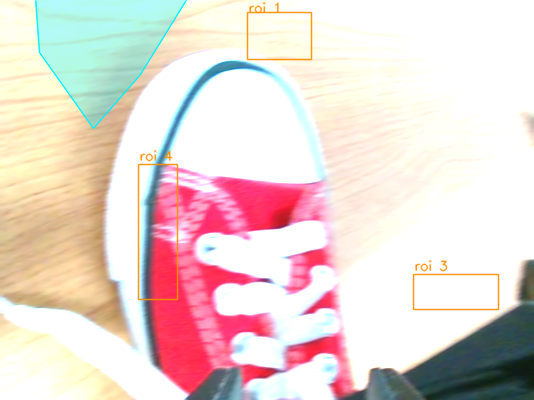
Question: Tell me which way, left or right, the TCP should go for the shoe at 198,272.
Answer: left

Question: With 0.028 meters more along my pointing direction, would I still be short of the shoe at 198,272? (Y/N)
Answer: Y.

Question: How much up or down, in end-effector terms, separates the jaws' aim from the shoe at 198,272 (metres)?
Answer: up 0.004

